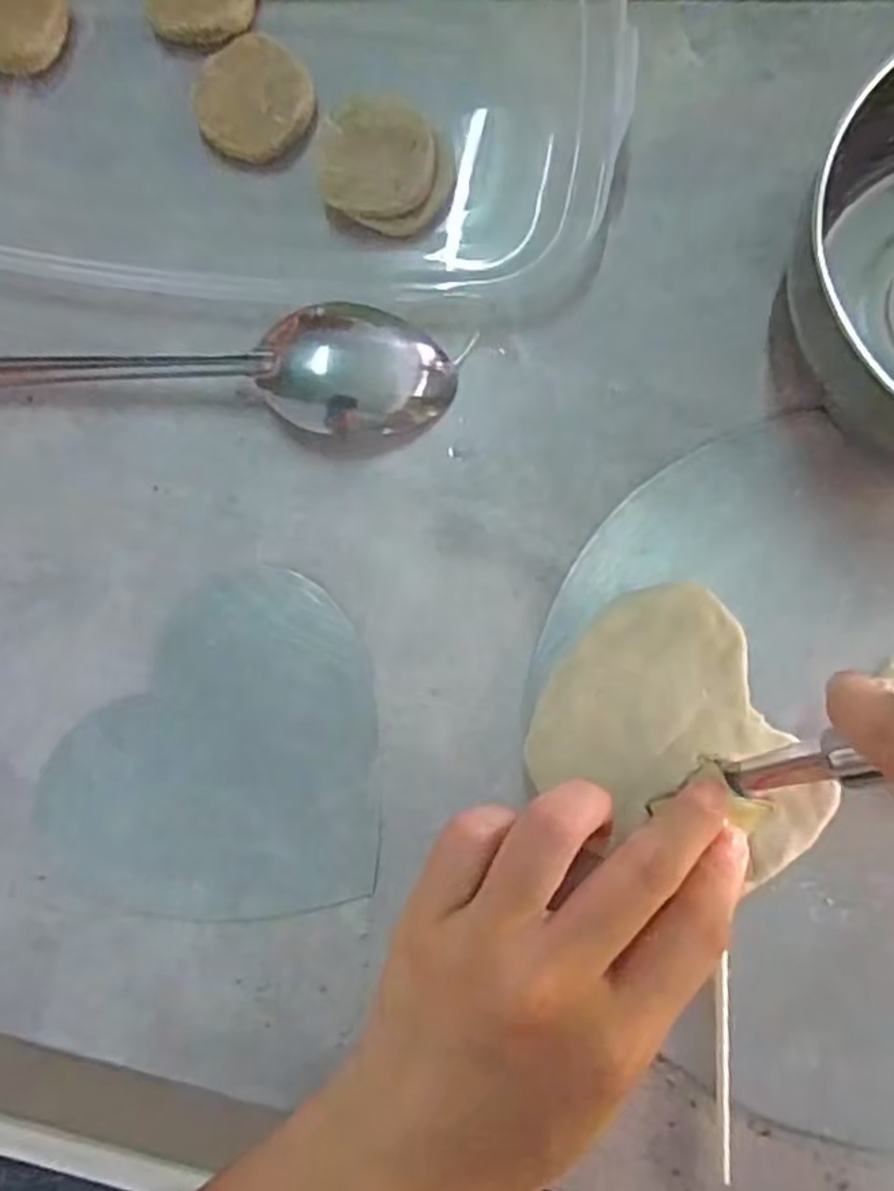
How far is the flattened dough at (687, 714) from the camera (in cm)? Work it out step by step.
Edge pixels: (562, 656), (830, 823)
True size ≈ 9.3 cm
Apparent size = √((830 − 562)² + (823 − 656)²) = 316 px
Focal length ≈ 800 px
Distance from the camera = focal length × true size ÷ apparent size = 800 × 9.3 ÷ 316 = 23.5 cm
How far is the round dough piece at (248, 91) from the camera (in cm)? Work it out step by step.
Edge pixels: (254, 31), (254, 167)
True size ≈ 4.4 cm
Apparent size = 167 − 31 = 136 px
Distance from the camera = focal length × true size ÷ apparent size = 800 × 4.4 ÷ 136 = 25.9 cm
